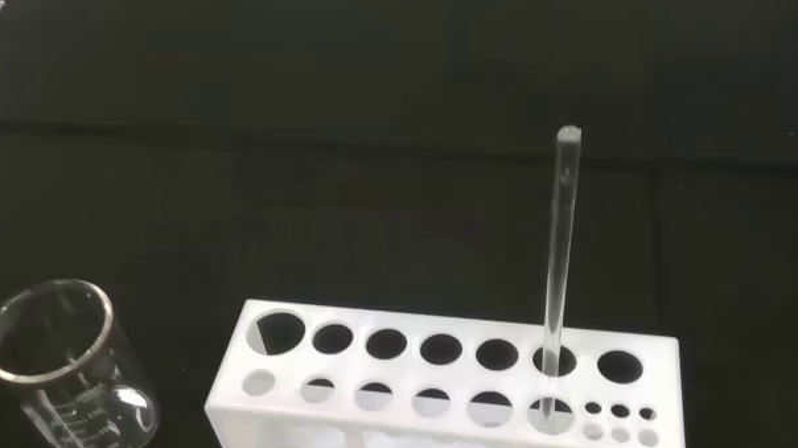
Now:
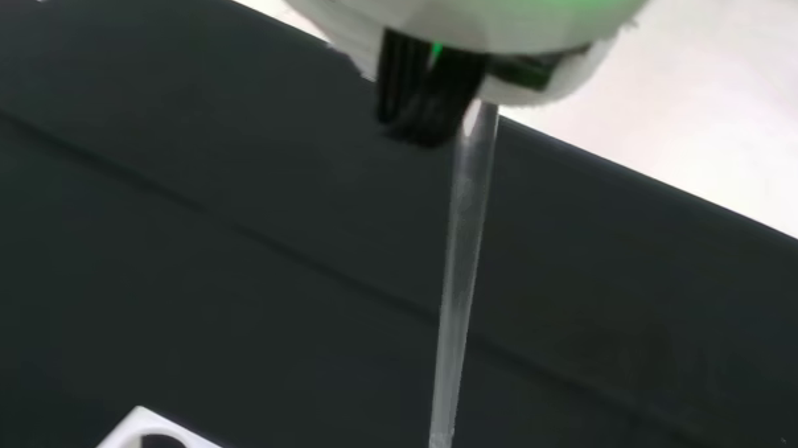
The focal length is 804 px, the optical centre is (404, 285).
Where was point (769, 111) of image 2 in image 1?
out of view
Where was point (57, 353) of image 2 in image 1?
[160, 296]
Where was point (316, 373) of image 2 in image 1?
[371, 234]
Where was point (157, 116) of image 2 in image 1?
[144, 73]
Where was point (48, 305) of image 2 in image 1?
[134, 263]
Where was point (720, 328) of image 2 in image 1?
[708, 59]
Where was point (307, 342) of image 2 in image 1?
[353, 213]
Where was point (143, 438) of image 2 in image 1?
[261, 321]
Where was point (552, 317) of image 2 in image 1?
[554, 110]
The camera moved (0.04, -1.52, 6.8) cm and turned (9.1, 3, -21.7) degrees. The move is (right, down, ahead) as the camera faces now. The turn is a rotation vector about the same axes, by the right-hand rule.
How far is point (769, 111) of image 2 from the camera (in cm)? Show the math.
Match in image 1: out of view, so can't triangulate
Depth by eye ~ 195.2 cm
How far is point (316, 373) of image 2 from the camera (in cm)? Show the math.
Match in image 1: (371, 234)
Lens distortion: small
Without the rotation = (371, 234) rotated by (-9.1, -3, 21.7) degrees = (327, 342)
Shift in y = 342 - 373 = -31 px
Pixels from centre = 342 - 285 = 57 px
Depth = (focal length * move down - pixels from centre * move ahead) / shift = (804 * (-1.52) - 57 * 6.8) / (-31) = (-1222.08 - 387.6) / (-31) = -1609.68 / (-31) = 51.9 cm
